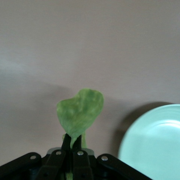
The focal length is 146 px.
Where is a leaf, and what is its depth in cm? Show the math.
Location: (80, 111)
Edge pixels: (56, 108), (92, 123)
Size in pixels = √((92 - 56)² + (123 - 108)²) = 39 px
Actual size ≈ 4.4 cm
Depth = focal length × actual size / size in pixels = 146 × 4.4 / 39 = 16.5 cm
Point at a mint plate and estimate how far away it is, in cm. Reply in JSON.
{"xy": [165, 142], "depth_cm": 27.3}
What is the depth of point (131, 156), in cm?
27.0
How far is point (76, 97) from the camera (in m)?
0.170
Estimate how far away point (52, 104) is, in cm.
27.0
